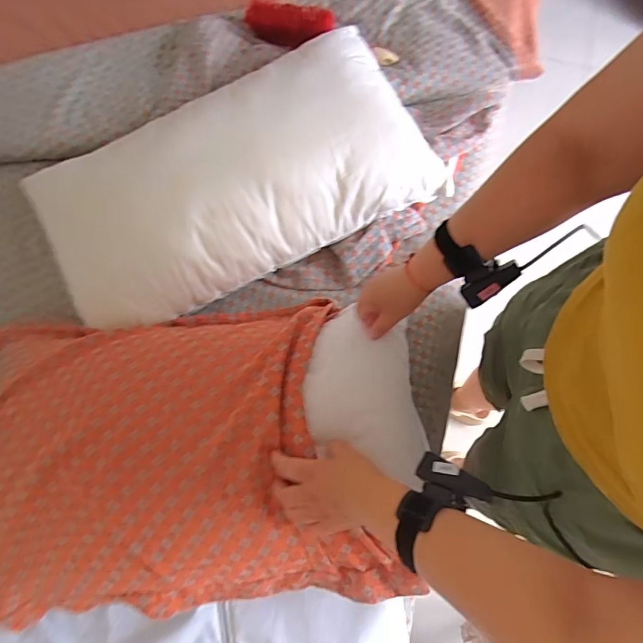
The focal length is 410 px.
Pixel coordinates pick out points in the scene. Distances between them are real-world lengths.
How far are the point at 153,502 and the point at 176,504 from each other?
0.089 ft

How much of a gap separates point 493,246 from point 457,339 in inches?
12.75

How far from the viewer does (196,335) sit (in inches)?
23.63

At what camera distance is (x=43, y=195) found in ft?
2.180

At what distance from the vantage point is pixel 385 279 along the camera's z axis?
51.4cm

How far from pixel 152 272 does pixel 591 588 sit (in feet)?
1.998

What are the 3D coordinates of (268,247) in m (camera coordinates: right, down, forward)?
(-0.087, -0.121, 0.660)

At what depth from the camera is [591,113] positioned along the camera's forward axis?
30.7 cm

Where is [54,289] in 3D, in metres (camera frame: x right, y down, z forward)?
(-0.474, -0.057, 0.721)

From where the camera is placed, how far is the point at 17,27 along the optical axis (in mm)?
840

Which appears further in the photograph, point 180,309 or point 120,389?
point 180,309

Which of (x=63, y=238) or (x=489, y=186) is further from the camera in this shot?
(x=63, y=238)

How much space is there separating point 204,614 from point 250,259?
1.738 ft

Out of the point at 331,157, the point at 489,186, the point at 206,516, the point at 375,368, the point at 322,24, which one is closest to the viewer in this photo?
the point at 489,186

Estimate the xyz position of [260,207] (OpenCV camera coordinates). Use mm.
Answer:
(-95, -177, 629)

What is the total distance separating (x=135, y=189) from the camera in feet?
2.021

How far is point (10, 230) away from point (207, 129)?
448 millimetres

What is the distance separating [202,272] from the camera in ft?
2.117

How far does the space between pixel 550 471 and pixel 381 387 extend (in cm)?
21.5

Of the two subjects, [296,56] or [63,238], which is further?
[296,56]

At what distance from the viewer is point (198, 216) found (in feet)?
2.015

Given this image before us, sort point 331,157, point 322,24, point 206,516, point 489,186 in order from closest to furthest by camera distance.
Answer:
1. point 489,186
2. point 206,516
3. point 331,157
4. point 322,24

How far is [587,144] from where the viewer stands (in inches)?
12.65
